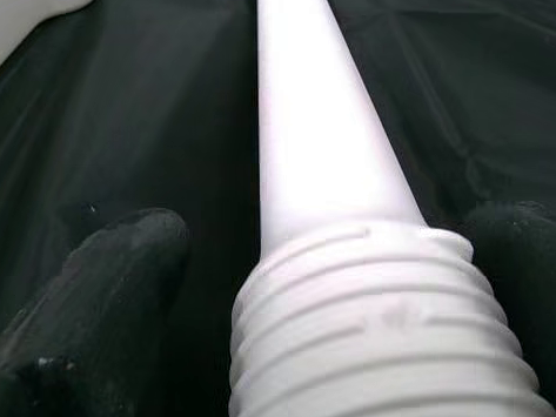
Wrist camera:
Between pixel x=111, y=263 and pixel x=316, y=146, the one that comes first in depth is pixel x=111, y=263.
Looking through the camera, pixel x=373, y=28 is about 0.222 m away.
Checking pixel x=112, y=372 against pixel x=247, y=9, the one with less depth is pixel x=112, y=372.
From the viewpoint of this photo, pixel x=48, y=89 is 0.180 m away.
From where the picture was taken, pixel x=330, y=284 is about 0.068 m away.
